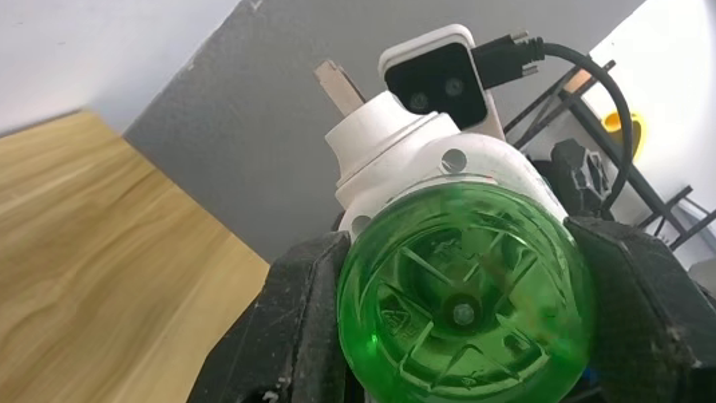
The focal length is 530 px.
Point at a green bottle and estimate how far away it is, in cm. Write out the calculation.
Pixel: (467, 293)
Edge pixels: (339, 315), (593, 302)
Size in the image = √((593 - 339)² + (315 - 302)²) = 254 px
Physical size ≈ 4.1 cm
Depth = focal length × physical size / size in the image = 530 × 4.1 / 254 = 8.6 cm
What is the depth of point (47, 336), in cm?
32.9
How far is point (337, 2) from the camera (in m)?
0.66
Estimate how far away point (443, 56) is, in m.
0.24
